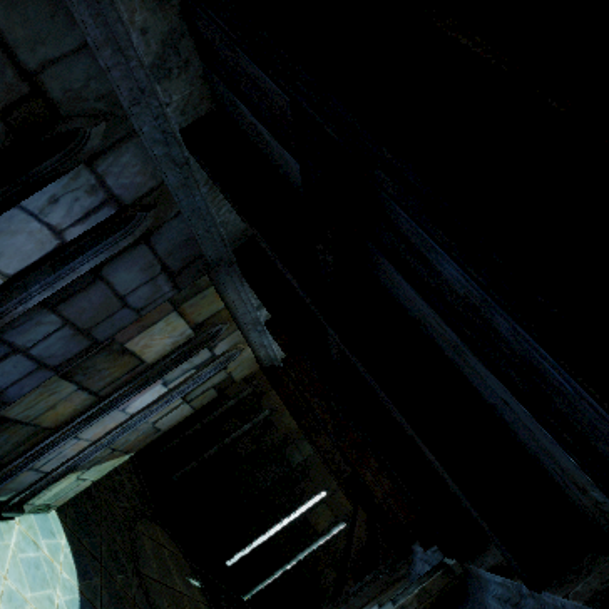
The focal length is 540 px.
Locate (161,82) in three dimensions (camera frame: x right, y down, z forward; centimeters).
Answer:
(-81, -125, 282)

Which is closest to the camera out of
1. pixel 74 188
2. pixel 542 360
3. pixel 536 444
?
pixel 542 360

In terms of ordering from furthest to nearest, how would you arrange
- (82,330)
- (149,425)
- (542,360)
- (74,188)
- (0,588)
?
(149,425)
(0,588)
(82,330)
(74,188)
(542,360)

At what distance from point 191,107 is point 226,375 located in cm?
520

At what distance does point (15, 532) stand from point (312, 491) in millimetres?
10030

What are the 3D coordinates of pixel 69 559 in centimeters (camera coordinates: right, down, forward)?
(-342, 364, 771)

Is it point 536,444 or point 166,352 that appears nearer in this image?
point 536,444

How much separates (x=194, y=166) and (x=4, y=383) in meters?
2.64

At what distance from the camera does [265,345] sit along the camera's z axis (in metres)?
7.50

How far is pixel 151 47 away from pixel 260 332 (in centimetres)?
463

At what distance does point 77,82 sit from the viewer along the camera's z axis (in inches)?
105

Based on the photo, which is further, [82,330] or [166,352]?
[166,352]

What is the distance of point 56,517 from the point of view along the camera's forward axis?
8002 millimetres

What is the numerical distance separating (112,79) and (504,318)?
7.65 feet

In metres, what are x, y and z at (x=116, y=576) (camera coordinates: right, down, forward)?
(-3.11, 4.38, 8.84)

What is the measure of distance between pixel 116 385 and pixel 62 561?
340 centimetres

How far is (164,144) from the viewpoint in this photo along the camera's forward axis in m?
3.36

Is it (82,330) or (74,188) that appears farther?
(82,330)

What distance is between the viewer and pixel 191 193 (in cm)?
387

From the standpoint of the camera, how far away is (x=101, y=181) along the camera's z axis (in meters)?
3.34

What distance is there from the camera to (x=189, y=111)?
312 cm

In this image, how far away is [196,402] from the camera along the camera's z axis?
794cm

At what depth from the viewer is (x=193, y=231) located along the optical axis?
4.38 meters
